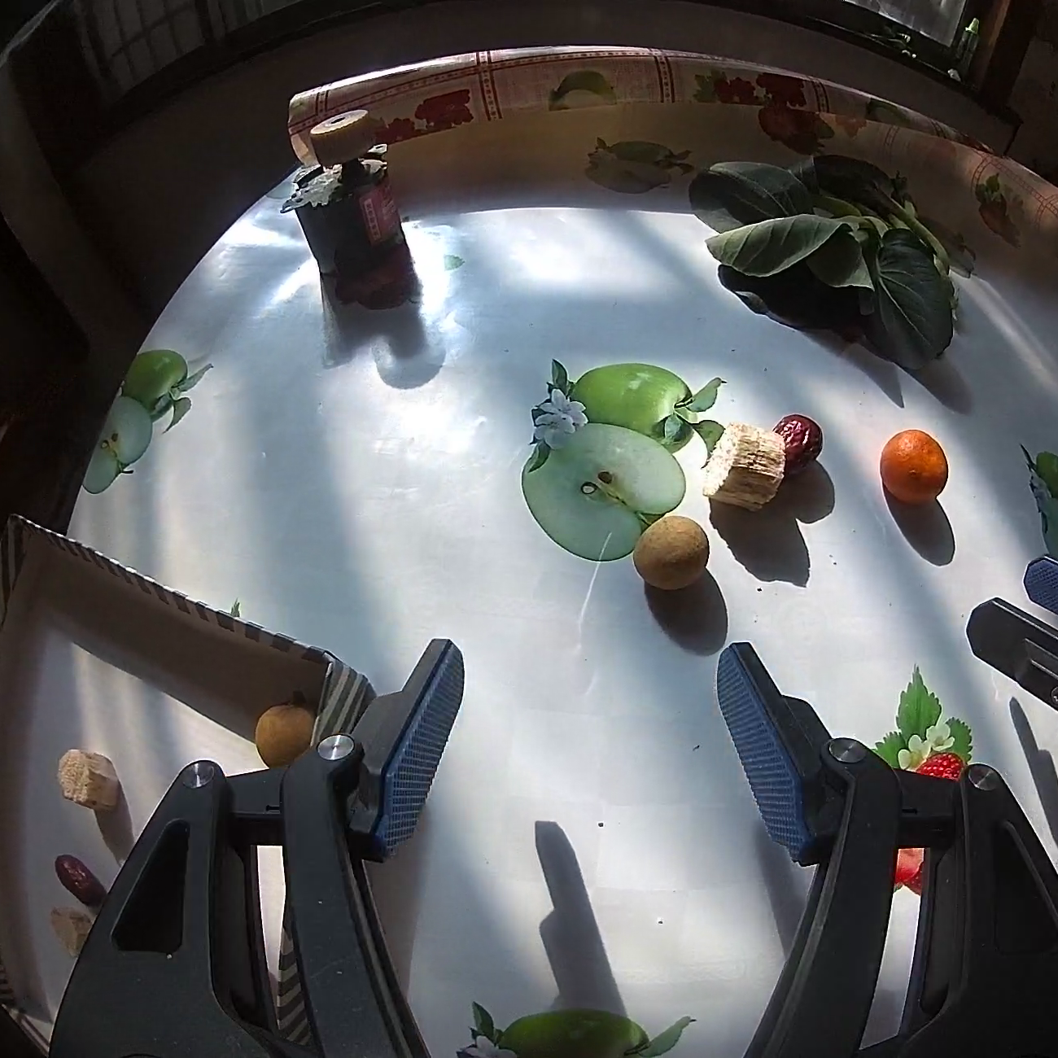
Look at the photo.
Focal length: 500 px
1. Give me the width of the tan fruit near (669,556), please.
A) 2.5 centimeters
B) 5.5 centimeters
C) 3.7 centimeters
A
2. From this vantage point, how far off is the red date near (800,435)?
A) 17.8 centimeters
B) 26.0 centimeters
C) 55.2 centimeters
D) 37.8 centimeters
A
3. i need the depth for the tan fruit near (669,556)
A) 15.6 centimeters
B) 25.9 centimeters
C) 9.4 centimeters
A
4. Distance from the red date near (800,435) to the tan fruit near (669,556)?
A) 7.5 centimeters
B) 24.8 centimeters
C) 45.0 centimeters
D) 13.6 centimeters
A
